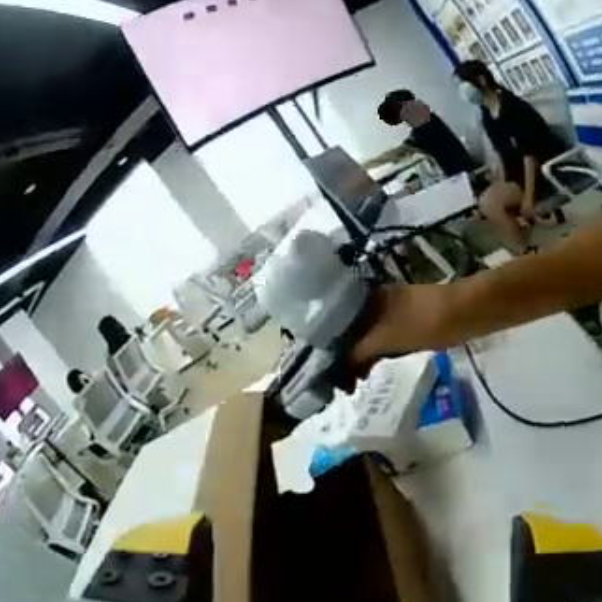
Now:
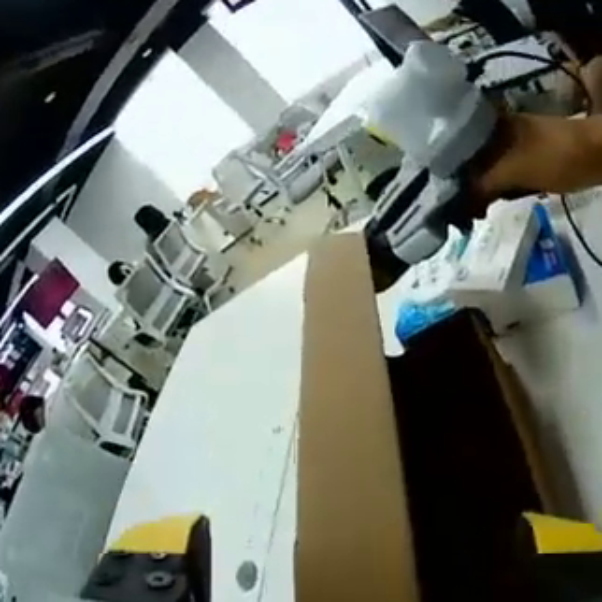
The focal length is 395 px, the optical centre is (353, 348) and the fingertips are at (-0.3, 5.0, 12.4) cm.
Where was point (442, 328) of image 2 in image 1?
[342, 470]
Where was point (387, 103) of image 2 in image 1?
[272, 293]
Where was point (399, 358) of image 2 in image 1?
[307, 494]
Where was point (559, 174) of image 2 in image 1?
[434, 335]
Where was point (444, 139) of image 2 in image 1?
[319, 317]
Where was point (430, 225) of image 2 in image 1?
[313, 388]
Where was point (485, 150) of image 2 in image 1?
[357, 323]
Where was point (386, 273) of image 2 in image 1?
[281, 427]
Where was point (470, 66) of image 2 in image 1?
[344, 248]
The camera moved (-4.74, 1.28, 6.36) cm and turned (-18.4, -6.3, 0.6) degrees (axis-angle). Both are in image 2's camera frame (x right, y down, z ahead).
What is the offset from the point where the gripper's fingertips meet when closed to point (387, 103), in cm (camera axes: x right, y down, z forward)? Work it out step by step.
Match in image 1: (272, 293)
Lens distortion: too large to triangulate
Depth ≈ 20.0 cm
Right of the camera ≈ 2.1 cm
Down from the camera ≈ -14.4 cm
From the fingertips = (right, down, depth) − fingertips = (2.1, -14.4, 20.0) − (-0.3, 5.0, 12.4) = (2.4, -19.4, 7.6) cm
Would the fingertips close on that exact spot? no
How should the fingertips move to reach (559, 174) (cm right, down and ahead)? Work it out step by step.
Match in image 1: (434, 335)
Lens distortion: too large to triangulate
Depth ≈ 21.7 cm
Right of the camera ≈ 13.7 cm
Down from the camera ≈ -11.5 cm
From the fingertips = (right, down, depth) − fingertips = (13.7, -11.5, 21.7) − (-0.3, 5.0, 12.4) = (14.0, -16.5, 9.3) cm
Would the fingertips close on that exact spot? no
